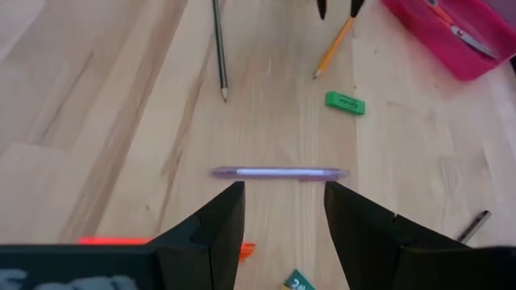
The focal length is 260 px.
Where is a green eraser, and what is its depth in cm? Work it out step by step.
Location: (341, 101)
Edges: (326, 97), (364, 108)
Span in pixels = √((364 − 326)² + (108 − 97)²) = 40 px
Actual span ≈ 5.0 cm
Depth = focal length × actual span / span in pixels = 260 × 5.0 / 40 = 32.5 cm
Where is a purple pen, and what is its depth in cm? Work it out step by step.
Location: (303, 173)
Edges: (210, 172), (347, 175)
Span in pixels = √((347 − 210)² + (175 − 172)²) = 137 px
Actual span ≈ 14.5 cm
Depth = focal length × actual span / span in pixels = 260 × 14.5 / 137 = 27.5 cm
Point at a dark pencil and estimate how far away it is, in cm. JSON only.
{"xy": [219, 55], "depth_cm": 30.8}
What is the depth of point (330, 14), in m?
0.392
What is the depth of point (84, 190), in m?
0.218
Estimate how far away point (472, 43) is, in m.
0.428
